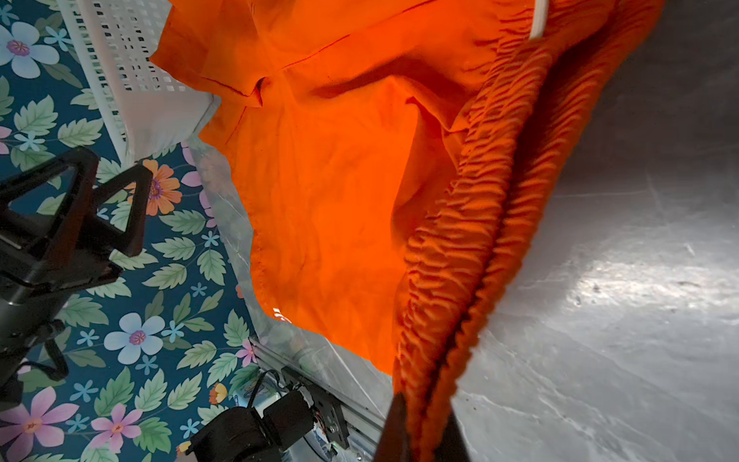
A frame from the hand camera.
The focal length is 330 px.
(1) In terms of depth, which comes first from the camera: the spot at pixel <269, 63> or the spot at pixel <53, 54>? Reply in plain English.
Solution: Looks like the spot at pixel <269, 63>.
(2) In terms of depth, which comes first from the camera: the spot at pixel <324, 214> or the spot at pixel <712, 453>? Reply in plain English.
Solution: Looks like the spot at pixel <712, 453>.
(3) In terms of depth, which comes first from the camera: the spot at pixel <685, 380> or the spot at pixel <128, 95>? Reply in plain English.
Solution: Looks like the spot at pixel <685, 380>.
